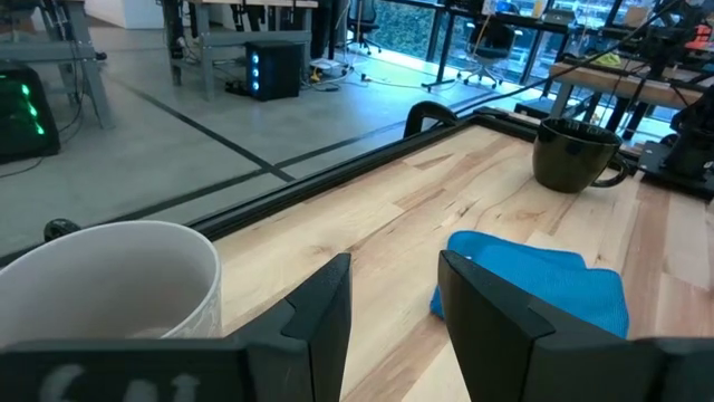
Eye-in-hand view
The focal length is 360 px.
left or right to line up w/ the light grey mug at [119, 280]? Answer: left
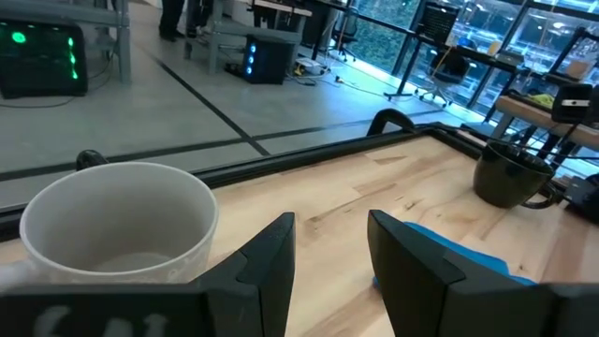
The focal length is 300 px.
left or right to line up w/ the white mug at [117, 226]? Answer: left
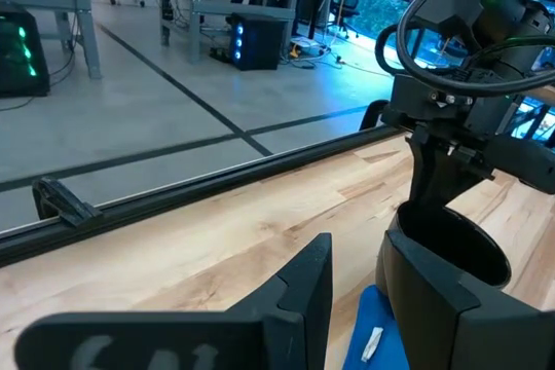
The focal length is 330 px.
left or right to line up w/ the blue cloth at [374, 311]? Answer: right
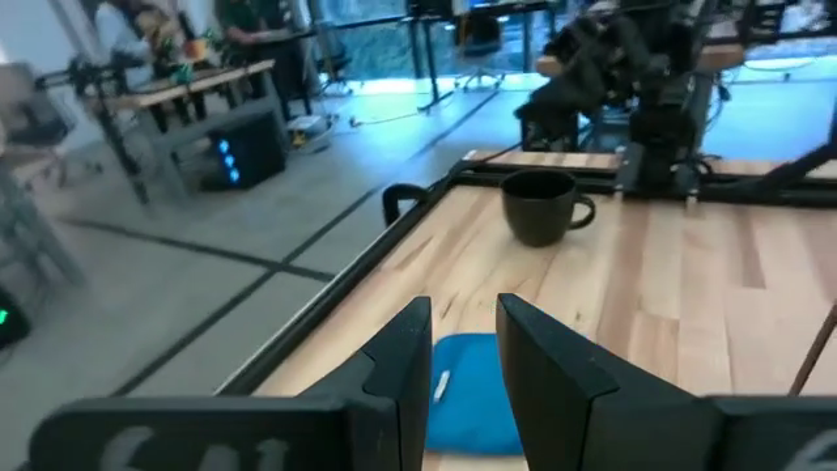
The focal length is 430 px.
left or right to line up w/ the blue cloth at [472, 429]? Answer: right
